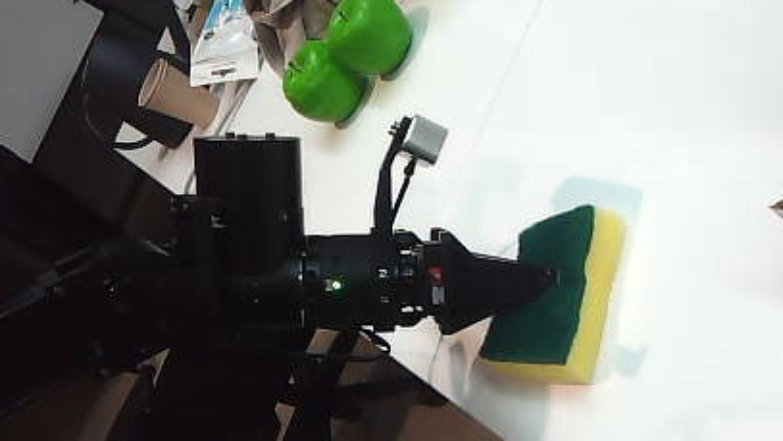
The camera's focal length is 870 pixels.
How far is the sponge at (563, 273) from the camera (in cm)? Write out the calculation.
True size ≈ 11.0 cm
Edges: (533, 377), (584, 204)
Size in the image = √((584 - 533)² + (377 - 204)²) = 180 px
Depth = focal length × true size / size in the image = 870 × 11.0 / 180 = 53.2 cm
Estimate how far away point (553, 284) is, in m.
0.529
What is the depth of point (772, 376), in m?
0.420
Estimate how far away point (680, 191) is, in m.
0.511
